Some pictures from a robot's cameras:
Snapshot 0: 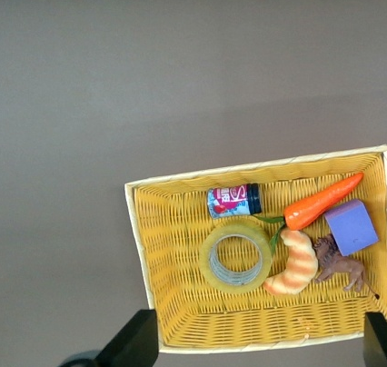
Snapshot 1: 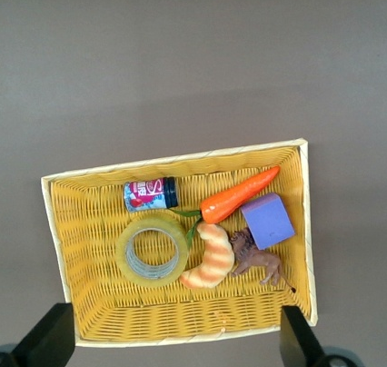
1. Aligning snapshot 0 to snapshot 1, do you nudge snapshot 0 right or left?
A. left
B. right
A
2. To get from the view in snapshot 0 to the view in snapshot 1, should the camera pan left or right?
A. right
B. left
A
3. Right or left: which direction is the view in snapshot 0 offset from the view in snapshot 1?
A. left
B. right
A
